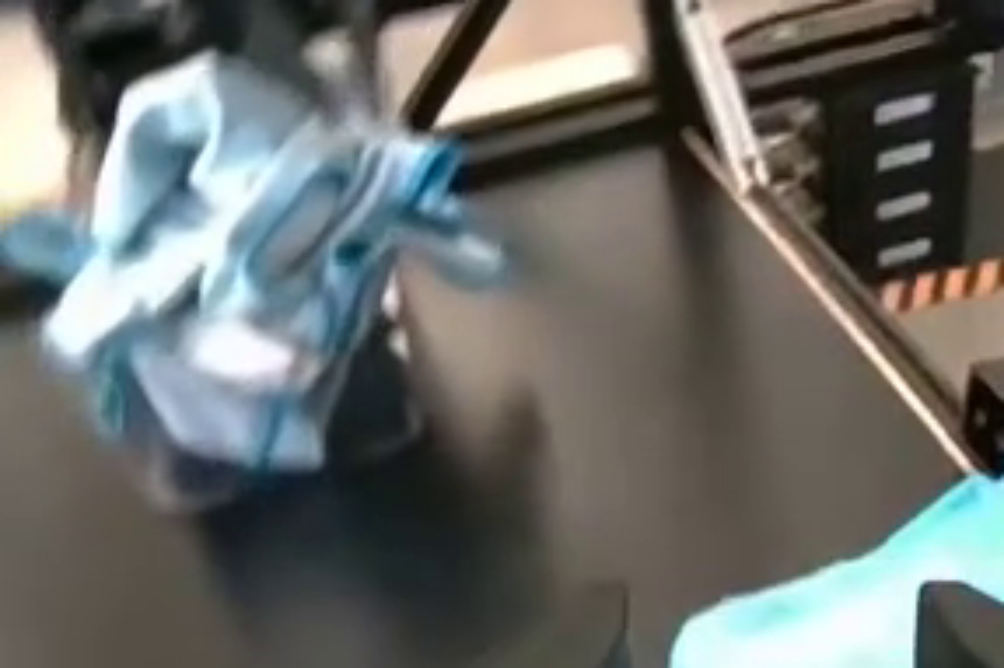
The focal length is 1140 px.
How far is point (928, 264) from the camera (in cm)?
96.6
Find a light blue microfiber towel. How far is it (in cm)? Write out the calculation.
Pixel: (271, 194)
Opposite edges: (94, 412), (376, 119)
Apparent span = sqrt((376 - 94)^2 + (412 - 119)^2) = 407 px
Physical span ≈ 18.7 cm
Distance = focal length * physical span / apparent span = 1140 * 18.7 / 407 = 52.4 cm
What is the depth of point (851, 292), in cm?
64.5
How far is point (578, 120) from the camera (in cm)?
82.1
